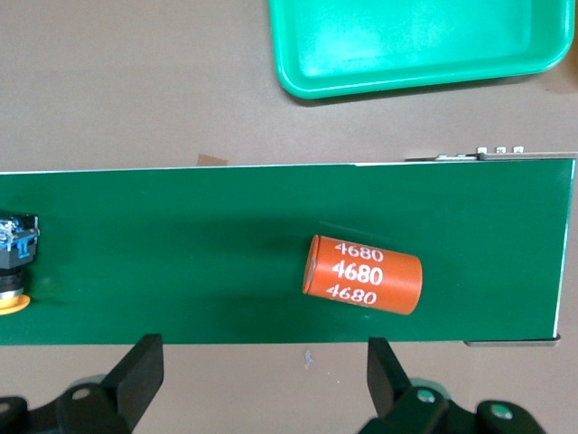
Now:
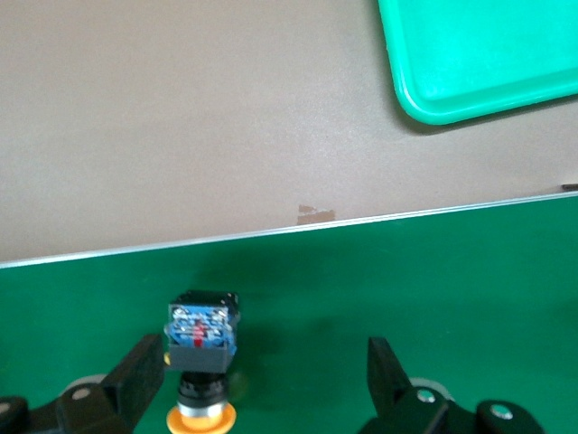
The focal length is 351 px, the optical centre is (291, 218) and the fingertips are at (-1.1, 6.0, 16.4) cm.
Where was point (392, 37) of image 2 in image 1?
[275, 21]
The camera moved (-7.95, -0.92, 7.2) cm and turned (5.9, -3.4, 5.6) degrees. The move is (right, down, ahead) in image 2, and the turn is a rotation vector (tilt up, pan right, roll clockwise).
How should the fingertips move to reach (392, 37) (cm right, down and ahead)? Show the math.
Same point in image 1: (275, 21)
Lens distortion: small
Corrected for the turn = (275, 21) rotated by (-5.9, 3.4, -5.6) degrees = (280, 68)
Disparity in x = 280 - 392 = -112 px
Pixels from centre = 280 - 291 = -11 px
Depth = (focal length × move right - pixels from centre × move ahead) / disparity = (351 × (-7.95) - (-11) × 7.2) / (-112) = (-2790.45 - (-79.2)) / (-112) = -2711.25 / (-112) = 24.2 cm
Right of the camera = (x - centre x) × depth / focal length = (392 - 291) × 24.2 / 351 = 7.0 cm
Down from the camera = (y - centre y) × depth / focal length = (37 - 218) × 24.2 / 351 = -12.5 cm
From the fingertips = (right, down, depth) - fingertips = (7.0, -12.5, 24.2) - (-1.1, 6.0, 16.4) = (8.1, -18.5, 7.8) cm
Is that point where the fingertips would close? no
